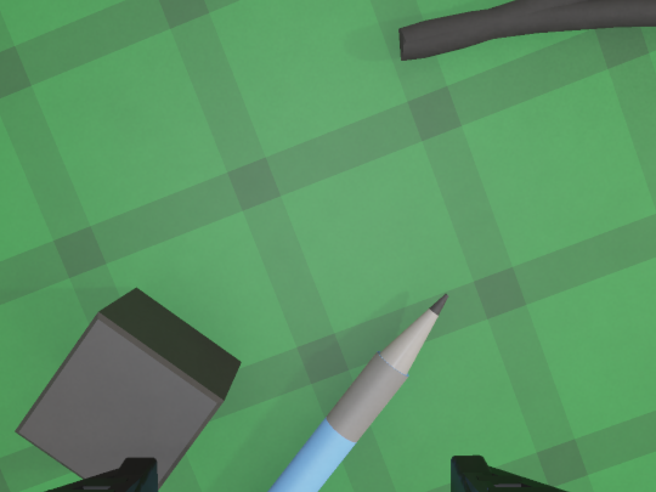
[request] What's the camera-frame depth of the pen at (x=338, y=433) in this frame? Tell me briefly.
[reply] Roughly 0.160 metres.
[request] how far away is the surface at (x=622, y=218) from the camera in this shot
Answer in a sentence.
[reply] It's about 0.164 metres away.
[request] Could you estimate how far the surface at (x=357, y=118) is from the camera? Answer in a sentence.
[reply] The surface at (x=357, y=118) sits about 0.161 metres away.
